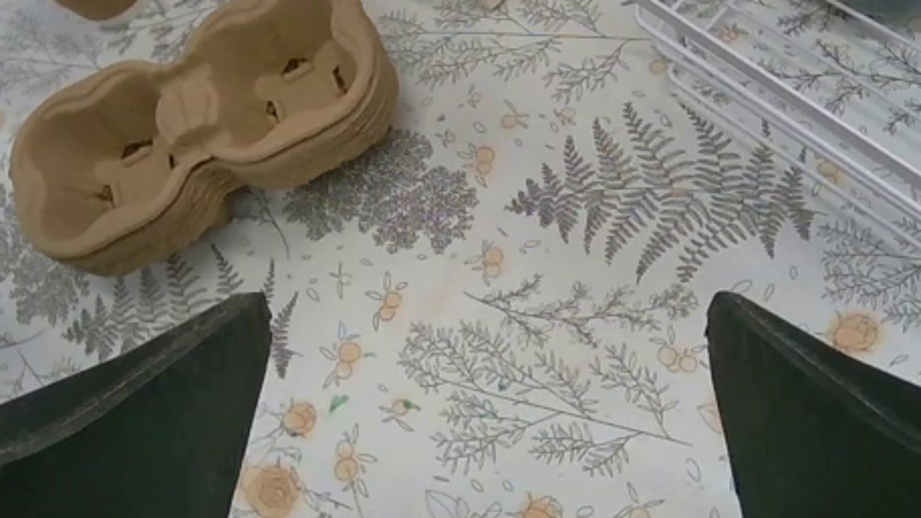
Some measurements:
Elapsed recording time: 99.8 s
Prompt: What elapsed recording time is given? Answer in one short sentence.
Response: The elapsed recording time is 99.8 s.

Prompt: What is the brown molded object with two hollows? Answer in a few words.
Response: A pulp cup carrier

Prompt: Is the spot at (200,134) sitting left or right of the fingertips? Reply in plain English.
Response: Relative to the gripper, the spot at (200,134) is on the left.

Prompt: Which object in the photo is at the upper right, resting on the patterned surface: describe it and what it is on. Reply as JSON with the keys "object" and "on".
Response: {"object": "white wire rack", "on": "patterned surface"}

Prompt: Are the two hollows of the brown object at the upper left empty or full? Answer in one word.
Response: Empty

